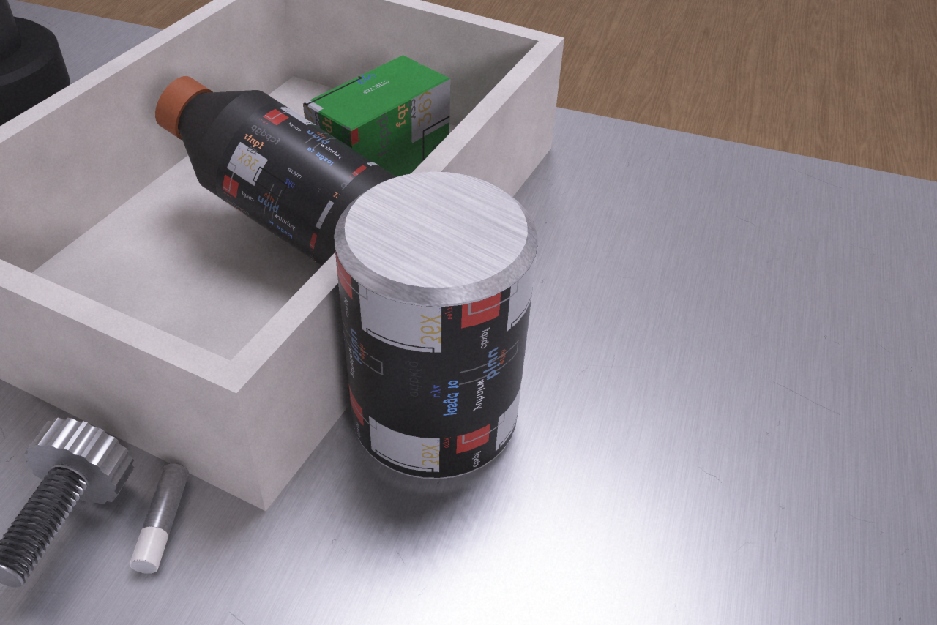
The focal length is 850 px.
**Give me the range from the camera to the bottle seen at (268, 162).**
402 millimetres.

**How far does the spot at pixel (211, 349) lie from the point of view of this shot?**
403 millimetres.

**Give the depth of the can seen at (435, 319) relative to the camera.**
287 millimetres.

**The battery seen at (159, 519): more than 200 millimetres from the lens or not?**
Yes.

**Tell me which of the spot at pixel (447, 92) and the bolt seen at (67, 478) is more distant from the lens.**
The spot at pixel (447, 92).

